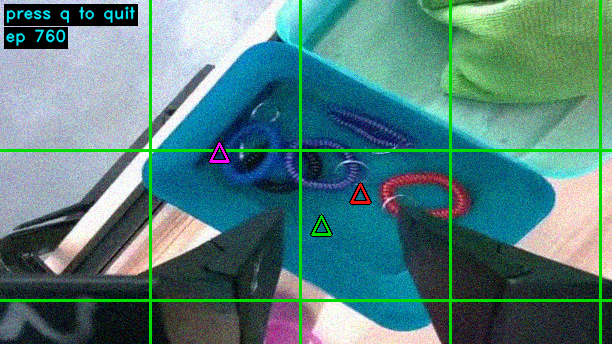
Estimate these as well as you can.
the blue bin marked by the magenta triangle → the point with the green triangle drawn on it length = 9 cm
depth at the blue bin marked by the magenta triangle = 23 cm
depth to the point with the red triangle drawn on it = 23 cm
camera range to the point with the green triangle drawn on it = 23 cm
